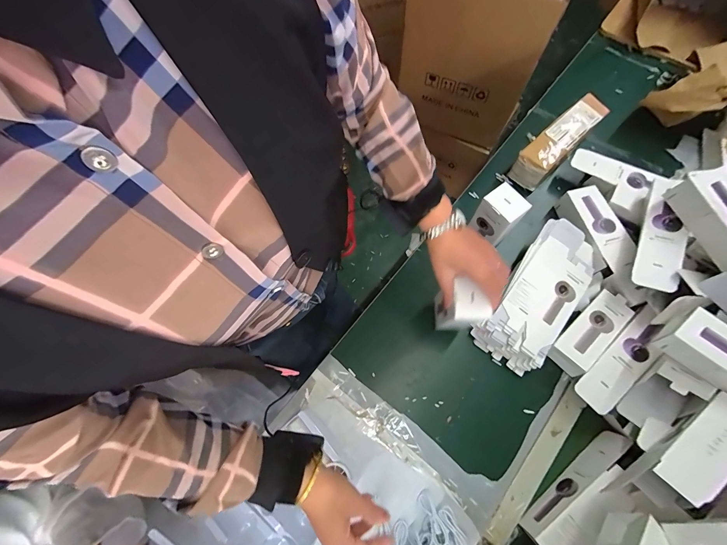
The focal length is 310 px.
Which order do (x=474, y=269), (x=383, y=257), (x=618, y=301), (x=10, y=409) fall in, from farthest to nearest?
(x=383, y=257) → (x=618, y=301) → (x=474, y=269) → (x=10, y=409)

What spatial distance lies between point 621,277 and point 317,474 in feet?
2.18

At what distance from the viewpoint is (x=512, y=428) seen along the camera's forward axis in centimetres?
60.1

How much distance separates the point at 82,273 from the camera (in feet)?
0.52

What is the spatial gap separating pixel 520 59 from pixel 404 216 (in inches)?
36.65

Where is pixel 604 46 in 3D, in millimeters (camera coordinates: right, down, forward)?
(730, -683, 949)

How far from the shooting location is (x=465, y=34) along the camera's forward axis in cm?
117.0

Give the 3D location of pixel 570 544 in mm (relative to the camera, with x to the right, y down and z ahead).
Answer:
(322, 422, 487)

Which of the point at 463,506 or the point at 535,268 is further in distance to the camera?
the point at 535,268

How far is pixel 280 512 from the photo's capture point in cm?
52.7

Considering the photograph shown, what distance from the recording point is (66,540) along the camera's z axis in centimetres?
47.9

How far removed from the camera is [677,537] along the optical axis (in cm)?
39.1

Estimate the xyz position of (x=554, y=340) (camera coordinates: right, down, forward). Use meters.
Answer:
(0.366, 0.130, 0.600)

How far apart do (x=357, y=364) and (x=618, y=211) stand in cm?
65.6

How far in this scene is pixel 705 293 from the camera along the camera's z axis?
541 millimetres

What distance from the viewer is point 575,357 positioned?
22.67 inches

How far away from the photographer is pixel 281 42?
17.2 cm

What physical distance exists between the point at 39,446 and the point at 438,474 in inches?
22.14

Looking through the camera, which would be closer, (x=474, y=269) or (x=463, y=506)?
(x=474, y=269)

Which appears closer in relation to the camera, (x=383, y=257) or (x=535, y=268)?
(x=535, y=268)

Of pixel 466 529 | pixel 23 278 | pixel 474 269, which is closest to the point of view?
pixel 23 278

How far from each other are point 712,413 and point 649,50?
100.4 cm

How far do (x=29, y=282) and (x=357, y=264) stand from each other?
1.37 m
